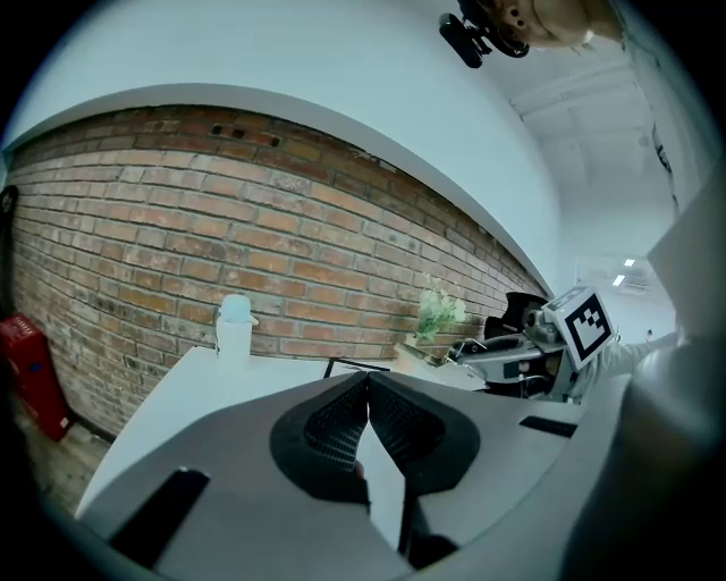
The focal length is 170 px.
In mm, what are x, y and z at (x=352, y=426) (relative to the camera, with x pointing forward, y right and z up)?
(77, -7, -74)

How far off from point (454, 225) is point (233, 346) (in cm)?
88.5

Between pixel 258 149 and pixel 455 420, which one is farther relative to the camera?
pixel 258 149

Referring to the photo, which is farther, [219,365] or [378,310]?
[378,310]

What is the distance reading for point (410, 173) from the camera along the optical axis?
505 millimetres

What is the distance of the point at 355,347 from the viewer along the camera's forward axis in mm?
565

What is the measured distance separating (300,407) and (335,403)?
0.051ft

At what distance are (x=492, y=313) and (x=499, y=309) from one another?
101 mm

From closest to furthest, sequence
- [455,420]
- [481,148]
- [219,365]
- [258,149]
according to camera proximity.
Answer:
[455,420]
[219,365]
[258,149]
[481,148]

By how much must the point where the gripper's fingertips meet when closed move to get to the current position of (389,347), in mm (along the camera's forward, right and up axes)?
(514, 87, -169)

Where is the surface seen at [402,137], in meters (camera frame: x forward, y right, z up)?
(0.378, 0.104, 0.419)

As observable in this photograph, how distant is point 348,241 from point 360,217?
0.281 feet

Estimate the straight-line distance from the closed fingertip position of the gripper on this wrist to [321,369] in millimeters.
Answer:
424

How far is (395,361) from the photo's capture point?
2.071 ft

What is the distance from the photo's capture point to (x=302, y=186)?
16.83 inches

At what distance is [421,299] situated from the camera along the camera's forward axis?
0.55 meters

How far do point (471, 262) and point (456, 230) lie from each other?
0.19 m

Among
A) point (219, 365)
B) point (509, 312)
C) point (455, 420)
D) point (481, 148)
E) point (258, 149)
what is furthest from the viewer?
point (509, 312)

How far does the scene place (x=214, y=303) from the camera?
37.3 centimetres

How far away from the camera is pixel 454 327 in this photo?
772mm

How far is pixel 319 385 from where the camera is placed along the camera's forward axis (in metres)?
0.08

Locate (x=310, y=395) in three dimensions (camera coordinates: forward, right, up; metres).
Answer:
(0.070, -0.025, -0.049)

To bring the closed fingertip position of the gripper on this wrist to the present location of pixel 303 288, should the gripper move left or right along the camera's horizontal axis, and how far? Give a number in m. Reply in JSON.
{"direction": "left", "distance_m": 0.181}

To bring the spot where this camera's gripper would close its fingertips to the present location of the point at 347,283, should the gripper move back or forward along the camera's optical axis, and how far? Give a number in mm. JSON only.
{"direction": "forward", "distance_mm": 412}

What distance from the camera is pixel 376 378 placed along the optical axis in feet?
0.30

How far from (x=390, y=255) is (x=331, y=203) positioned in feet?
0.83

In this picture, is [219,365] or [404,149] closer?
[219,365]
